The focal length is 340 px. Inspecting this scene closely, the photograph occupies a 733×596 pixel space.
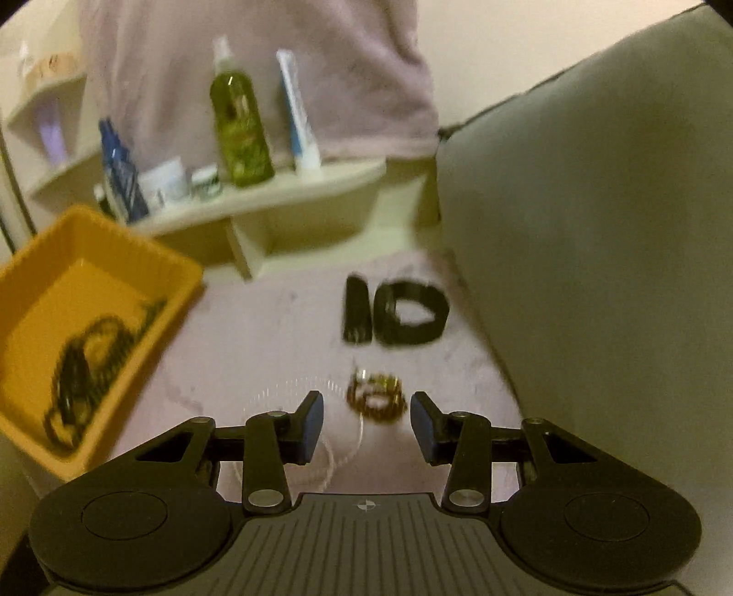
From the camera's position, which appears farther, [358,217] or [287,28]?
[358,217]

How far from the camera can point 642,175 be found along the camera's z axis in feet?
0.334

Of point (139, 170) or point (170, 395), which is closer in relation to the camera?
point (170, 395)

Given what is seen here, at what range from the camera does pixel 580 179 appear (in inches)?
5.31

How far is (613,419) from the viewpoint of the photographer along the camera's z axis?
5.07 inches

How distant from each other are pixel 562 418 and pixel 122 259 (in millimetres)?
452

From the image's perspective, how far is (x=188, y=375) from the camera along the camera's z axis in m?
0.265

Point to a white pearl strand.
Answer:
(361, 434)

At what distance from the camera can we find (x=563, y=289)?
15.4 centimetres

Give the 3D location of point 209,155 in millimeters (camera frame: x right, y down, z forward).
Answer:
(-189, -193, 351)

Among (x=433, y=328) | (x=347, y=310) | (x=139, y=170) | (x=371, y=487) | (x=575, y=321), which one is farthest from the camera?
(x=139, y=170)

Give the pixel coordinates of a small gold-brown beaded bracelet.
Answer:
(378, 399)

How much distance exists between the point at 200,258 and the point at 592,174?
18.34 inches

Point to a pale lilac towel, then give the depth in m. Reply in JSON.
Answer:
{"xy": [275, 330], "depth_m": 0.296}

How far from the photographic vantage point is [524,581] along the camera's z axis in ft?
0.110

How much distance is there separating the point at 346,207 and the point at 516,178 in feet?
0.855

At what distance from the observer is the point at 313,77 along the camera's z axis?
297mm

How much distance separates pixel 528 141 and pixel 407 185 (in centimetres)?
23.2

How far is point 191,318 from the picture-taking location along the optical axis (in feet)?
1.080

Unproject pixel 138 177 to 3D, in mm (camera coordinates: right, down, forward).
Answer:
(-275, -167, 321)
